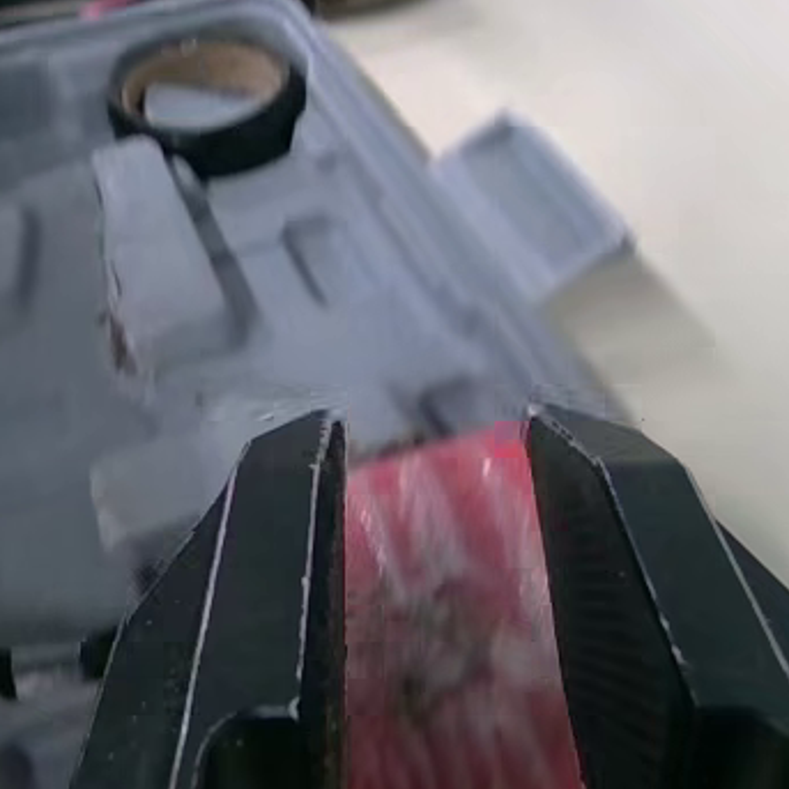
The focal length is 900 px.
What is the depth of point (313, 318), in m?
0.16
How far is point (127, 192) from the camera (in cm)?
17.0
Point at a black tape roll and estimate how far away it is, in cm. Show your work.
Pixel: (242, 67)
Opposite edges: (109, 109), (302, 109)
Apparent size = 302 − 109 = 193 px
True size ≈ 4.1 cm
Depth = focal length × true size / apparent size = 900 × 4.1 / 193 = 19.1 cm
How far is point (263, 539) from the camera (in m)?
0.07
